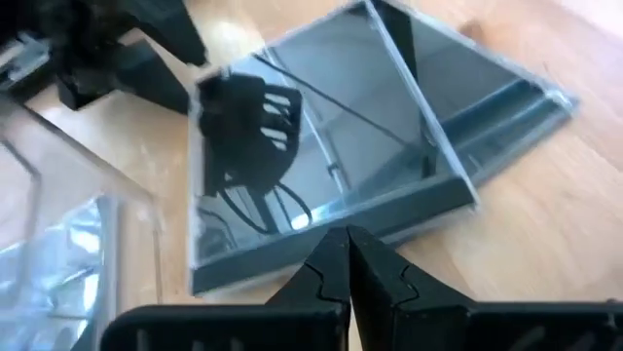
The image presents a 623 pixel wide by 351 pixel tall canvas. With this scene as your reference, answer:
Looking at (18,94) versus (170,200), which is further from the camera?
(18,94)

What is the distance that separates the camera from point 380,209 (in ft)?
0.46

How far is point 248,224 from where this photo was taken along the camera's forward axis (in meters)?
0.16

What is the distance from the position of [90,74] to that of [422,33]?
227 mm

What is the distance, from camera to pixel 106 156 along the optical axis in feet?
0.83

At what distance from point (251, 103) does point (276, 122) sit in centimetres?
2.8

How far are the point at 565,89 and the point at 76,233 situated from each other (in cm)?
29.9

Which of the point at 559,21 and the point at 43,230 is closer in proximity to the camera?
the point at 559,21

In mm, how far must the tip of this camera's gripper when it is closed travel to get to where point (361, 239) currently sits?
18

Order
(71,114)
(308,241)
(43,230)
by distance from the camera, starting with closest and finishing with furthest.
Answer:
(308,241) → (43,230) → (71,114)

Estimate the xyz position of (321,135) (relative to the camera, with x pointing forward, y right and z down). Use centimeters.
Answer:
(17.4, 0.4, -2.4)

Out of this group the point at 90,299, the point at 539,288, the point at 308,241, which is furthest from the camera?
the point at 90,299

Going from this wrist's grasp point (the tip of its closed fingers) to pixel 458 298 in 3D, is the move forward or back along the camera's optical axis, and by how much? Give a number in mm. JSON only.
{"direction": "back", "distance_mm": 51}

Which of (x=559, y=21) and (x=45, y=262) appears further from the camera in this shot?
(x=45, y=262)

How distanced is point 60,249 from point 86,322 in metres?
0.07

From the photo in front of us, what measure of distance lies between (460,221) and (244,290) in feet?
0.34

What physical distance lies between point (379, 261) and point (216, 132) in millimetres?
157

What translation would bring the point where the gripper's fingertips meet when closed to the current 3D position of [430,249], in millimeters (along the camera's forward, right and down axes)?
(22, 39, 10)

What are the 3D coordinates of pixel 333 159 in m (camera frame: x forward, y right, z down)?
(0.164, 0.010, -0.010)

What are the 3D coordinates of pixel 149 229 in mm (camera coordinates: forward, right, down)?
(196, -103, 32)

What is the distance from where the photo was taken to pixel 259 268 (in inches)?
5.84

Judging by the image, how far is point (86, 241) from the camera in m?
0.21

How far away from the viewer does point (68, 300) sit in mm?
187

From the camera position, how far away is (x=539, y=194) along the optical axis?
4.96 inches

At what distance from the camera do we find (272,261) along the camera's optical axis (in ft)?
0.48

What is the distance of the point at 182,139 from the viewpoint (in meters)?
0.23

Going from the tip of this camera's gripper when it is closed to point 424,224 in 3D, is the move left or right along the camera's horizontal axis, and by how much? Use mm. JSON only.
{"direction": "right", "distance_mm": 36}
